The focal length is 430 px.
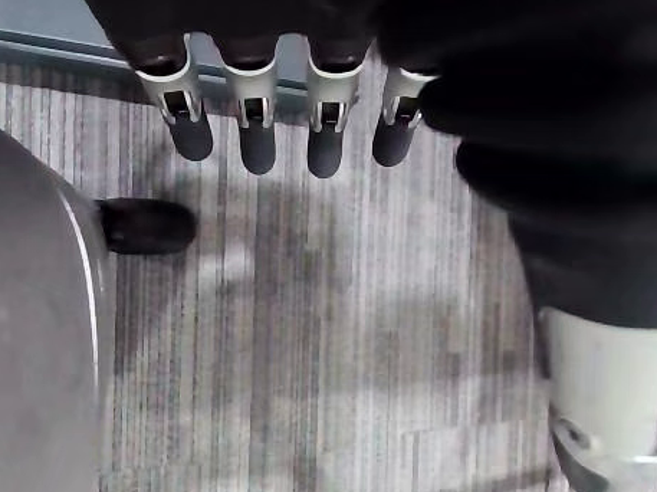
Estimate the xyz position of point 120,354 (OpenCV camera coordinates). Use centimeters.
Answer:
(-25.8, 13.5, 52.5)

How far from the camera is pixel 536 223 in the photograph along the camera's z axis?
0.078 m

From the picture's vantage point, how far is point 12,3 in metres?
0.374

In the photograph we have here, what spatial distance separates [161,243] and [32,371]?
375mm

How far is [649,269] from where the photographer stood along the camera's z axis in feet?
0.243

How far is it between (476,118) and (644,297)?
43mm

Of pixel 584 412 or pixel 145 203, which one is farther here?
pixel 145 203

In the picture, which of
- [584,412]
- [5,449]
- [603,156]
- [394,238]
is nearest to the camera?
[603,156]

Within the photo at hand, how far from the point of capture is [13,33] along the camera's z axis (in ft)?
1.232

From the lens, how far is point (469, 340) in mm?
705

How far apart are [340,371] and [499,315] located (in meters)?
0.289

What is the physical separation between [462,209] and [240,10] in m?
0.659

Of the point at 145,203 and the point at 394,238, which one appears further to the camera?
the point at 394,238

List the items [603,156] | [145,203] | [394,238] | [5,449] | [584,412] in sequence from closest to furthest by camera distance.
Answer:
1. [603,156]
2. [584,412]
3. [5,449]
4. [145,203]
5. [394,238]

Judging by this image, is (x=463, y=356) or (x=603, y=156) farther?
(x=463, y=356)

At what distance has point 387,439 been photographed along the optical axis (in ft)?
2.138

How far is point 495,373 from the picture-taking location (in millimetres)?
721

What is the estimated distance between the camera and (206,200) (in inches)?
22.26

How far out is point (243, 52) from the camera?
113 mm

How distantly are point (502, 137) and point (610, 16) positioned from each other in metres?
0.021

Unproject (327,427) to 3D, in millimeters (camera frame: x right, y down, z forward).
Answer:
(-2, 264, 619)

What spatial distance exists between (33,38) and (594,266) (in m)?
0.465

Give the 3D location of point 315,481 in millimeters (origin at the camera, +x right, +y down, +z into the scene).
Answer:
(-18, 339, 611)
